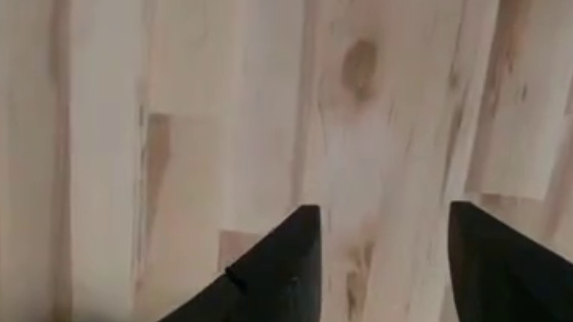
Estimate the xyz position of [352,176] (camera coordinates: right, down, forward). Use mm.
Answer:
(37, 8, 292)

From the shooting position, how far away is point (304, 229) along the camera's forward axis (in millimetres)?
92

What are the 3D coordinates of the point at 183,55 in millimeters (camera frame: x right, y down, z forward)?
(-54, -56, 287)

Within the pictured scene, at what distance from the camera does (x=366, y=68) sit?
0.899 ft

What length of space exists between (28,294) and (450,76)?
0.282 metres

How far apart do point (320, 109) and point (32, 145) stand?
16.6 cm

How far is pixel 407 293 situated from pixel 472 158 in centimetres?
8.7

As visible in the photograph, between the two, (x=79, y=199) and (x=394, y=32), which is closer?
(x=394, y=32)

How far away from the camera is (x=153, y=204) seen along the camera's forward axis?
0.314 meters

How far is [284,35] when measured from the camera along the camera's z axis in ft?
0.904

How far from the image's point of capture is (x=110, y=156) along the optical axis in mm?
310

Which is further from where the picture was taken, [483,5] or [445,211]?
[445,211]

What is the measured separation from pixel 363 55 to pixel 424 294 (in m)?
0.142

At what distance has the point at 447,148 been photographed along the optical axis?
0.917 feet

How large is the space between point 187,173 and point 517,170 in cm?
18.1

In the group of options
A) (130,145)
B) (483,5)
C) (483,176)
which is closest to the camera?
(483,5)

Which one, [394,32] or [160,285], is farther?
[160,285]

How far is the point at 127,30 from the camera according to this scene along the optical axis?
0.943 ft

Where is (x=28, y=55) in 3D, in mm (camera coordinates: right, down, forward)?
(-139, -58, 300)

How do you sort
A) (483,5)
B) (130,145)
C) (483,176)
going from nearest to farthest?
(483,5) → (483,176) → (130,145)

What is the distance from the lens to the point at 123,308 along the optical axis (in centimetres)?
33.7

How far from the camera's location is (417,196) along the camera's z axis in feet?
0.949

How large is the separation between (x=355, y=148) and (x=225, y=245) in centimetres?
9.5
